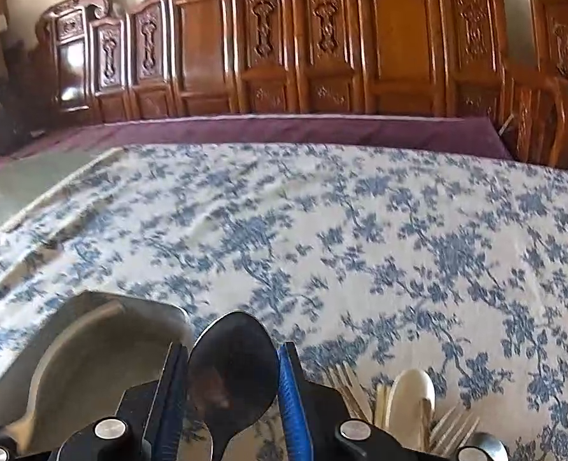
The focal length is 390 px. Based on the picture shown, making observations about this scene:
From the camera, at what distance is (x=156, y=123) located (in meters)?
1.387

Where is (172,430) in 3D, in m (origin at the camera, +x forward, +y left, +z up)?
(0.083, 0.026, -0.048)

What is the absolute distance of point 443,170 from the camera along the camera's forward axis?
561 millimetres

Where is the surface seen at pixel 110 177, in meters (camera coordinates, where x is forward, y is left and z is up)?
(0.641, 0.303, 0.099)

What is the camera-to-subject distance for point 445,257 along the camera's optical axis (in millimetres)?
382

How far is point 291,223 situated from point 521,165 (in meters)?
0.421

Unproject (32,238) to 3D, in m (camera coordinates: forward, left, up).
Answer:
(0.489, 0.366, -0.006)

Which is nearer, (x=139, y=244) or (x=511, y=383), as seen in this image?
(x=511, y=383)

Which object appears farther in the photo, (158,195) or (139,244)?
(158,195)

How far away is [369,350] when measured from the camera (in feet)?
0.956

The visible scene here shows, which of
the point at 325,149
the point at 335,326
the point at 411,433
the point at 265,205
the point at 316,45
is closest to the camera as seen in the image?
the point at 411,433

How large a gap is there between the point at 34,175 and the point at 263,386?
2.823 ft

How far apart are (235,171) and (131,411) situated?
0.541 meters

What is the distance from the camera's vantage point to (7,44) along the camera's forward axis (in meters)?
1.566

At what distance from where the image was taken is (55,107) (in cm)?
164.4

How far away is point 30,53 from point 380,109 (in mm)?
1727

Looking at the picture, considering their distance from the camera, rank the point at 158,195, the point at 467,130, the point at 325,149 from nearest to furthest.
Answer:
1. the point at 158,195
2. the point at 325,149
3. the point at 467,130

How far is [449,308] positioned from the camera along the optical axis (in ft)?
1.049

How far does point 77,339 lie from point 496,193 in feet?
1.746

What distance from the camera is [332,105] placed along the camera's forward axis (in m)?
1.251

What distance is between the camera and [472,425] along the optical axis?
0.729 ft

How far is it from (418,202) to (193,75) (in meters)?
1.160

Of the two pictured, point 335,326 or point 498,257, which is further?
point 498,257
